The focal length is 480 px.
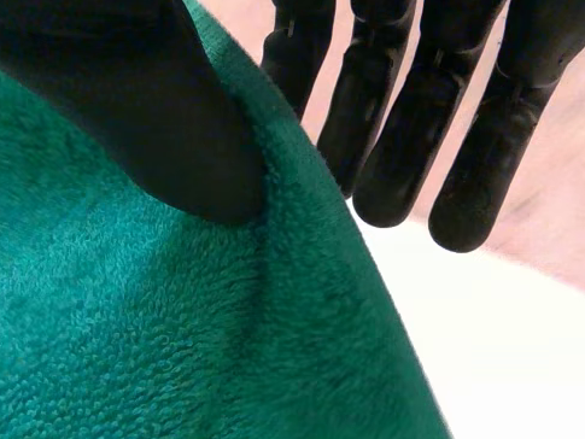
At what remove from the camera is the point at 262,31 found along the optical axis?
2.202 feet

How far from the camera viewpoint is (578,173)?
47.4 cm

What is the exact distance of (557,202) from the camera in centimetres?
49.0

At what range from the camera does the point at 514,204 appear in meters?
0.518

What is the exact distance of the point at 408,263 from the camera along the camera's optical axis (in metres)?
0.503

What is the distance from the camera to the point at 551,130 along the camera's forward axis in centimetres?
48.2

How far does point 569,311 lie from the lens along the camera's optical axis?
0.468 meters

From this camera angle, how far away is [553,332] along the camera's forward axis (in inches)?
17.18

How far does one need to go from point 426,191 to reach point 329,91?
184mm

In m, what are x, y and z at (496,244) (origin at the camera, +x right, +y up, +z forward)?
(0.236, -0.029, 0.539)

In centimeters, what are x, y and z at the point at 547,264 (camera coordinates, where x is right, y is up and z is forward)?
(28.1, -5.0, 50.9)

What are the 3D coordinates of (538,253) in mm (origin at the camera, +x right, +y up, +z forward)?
(273, -38, 512)

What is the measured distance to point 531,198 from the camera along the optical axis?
50.7 centimetres
